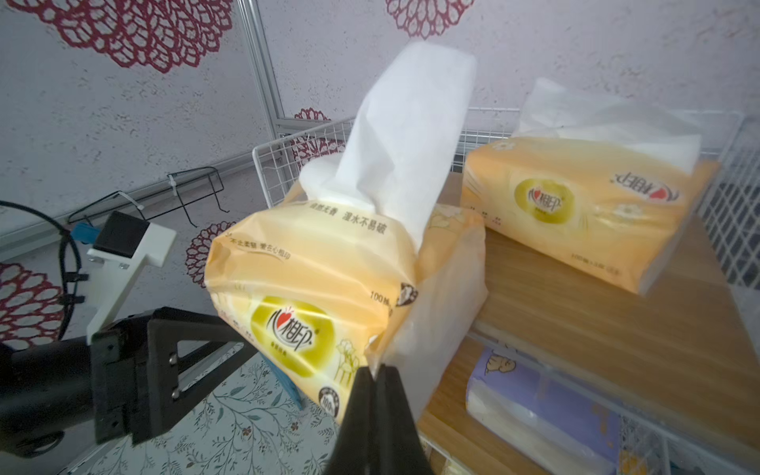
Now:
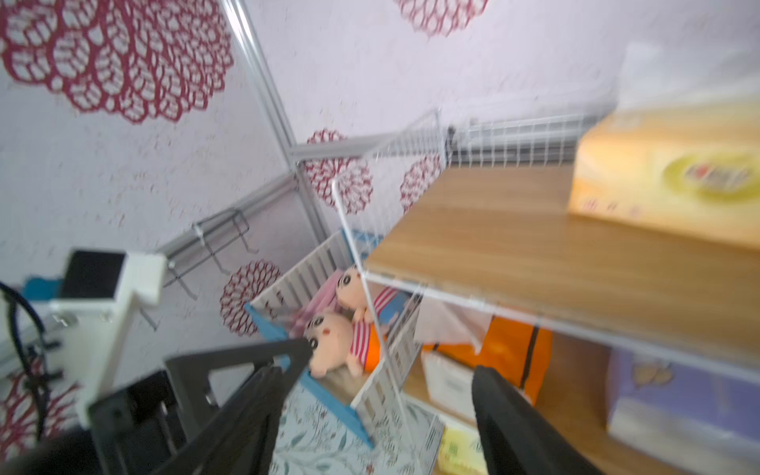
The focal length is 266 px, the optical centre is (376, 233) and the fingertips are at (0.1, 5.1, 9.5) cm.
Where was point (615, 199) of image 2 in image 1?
[486, 208]
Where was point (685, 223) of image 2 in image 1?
[527, 236]
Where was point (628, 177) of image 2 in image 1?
[494, 191]
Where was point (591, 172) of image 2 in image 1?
[472, 182]
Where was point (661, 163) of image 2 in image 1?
[514, 183]
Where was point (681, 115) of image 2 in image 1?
[542, 146]
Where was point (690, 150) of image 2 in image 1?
[533, 175]
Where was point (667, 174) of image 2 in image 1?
[517, 192]
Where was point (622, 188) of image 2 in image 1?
[491, 199]
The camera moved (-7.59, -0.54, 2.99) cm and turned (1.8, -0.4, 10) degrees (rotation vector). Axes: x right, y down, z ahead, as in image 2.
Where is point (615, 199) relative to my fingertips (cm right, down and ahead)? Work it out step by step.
Match in image 1: (486, 208)
Lens distortion: small
Without the rotation = (486, 208) rotated by (-1.8, 0.4, -10) degrees = (482, 197)
Shift in x = 482 - 615 = -133 px
Pixels from centre = 482 - 376 = 106 px
Depth = (focal length × move right - pixels from centre × move ahead) / shift = (266 × (-7.59) - 106 × 2.99) / (-133) = (-2018.94 - 316.94) / (-133) = -2335.88 / (-133) = 17.6 cm
Right of the camera ≈ 15.8 cm
Down from the camera ≈ -2.0 cm
Offset = (right, down, depth) - fingertips = (15.8, -2.0, 17.6) - (0.1, 5.1, 9.5) = (15.7, -7.1, 8.1) cm
Between the fingers? no
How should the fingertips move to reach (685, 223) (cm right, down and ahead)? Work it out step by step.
Match in image 1: (527, 236)
Lens distortion: small
Without the rotation = (527, 236) rotated by (-1.8, 0.4, -10) degrees = (528, 218)
Shift in x = 528 - 685 = -157 px
Pixels from centre = 528 - 376 = 152 px
Depth = (focal length × move right - pixels from centre × move ahead) / shift = (266 × (-7.59) - 152 × 2.99) / (-157) = (-2018.94 - 454.48) / (-157) = -2473.42 / (-157) = 15.8 cm
Right of the camera = (x - centre x) × depth / focal length = (685 - 376) × 15.8 / 266 = 18.4 cm
Down from the camera = (y - centre y) × depth / focal length = (223 - 233) × 15.8 / 266 = -0.6 cm
Offset = (right, down, depth) - fingertips = (18.4, -0.6, 15.8) - (0.1, 5.1, 9.5) = (18.3, -5.7, 6.3) cm
Between the fingers? no
